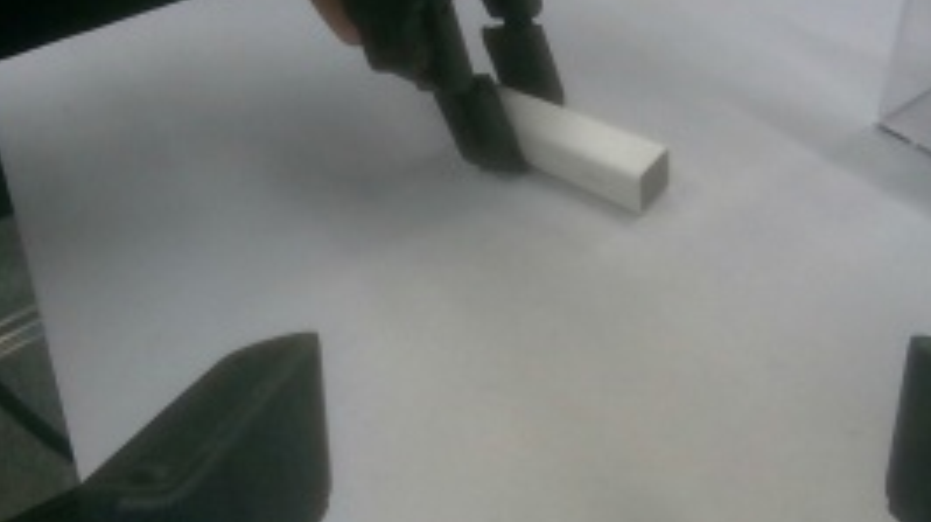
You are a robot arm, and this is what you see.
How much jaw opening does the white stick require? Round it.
Roughly 1in.

